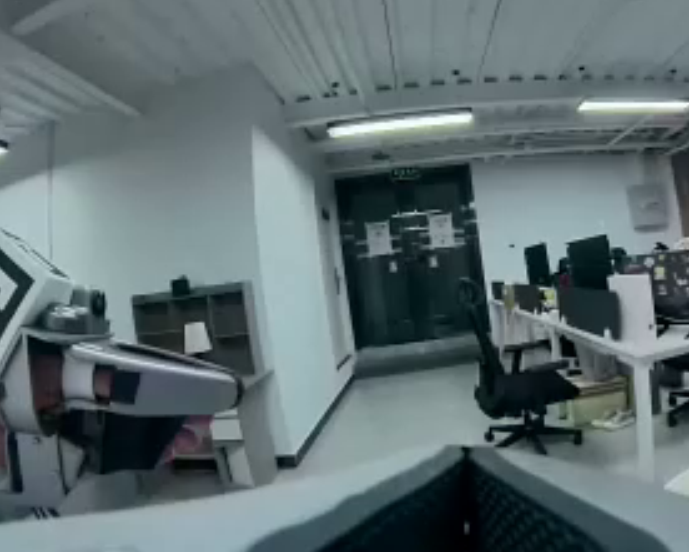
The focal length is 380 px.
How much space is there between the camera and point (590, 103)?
2.54m

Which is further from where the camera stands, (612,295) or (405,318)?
(405,318)

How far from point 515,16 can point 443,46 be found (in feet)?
1.97

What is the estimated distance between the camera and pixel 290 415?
270.1 centimetres

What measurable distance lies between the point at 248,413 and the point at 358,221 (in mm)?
3079

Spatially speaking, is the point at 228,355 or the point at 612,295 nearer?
the point at 612,295

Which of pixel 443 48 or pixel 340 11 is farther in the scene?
pixel 443 48

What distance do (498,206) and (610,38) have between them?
233.5 cm

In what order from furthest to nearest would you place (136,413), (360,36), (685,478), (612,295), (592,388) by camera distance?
1. (360,36)
2. (592,388)
3. (612,295)
4. (685,478)
5. (136,413)

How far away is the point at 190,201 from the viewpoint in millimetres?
2704

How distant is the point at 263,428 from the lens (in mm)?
2494

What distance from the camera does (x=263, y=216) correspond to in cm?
276.2

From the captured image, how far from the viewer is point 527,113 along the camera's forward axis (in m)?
3.54

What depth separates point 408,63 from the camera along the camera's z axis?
275.7 cm

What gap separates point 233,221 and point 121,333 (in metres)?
1.19

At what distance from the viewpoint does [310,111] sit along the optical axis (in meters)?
3.28

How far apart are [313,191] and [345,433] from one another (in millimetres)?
2426

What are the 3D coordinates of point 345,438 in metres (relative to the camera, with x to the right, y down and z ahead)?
(-0.033, 1.279, 2.924)

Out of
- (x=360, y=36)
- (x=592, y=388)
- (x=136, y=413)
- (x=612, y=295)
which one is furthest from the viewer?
(x=360, y=36)

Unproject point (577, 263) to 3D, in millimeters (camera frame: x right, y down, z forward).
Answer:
(1402, -71, 1983)

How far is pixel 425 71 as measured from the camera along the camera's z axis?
2.86 m

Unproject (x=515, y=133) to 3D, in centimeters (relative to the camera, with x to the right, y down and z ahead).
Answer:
(188.9, -166.3, 382.2)

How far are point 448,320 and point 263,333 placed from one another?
274.8 centimetres
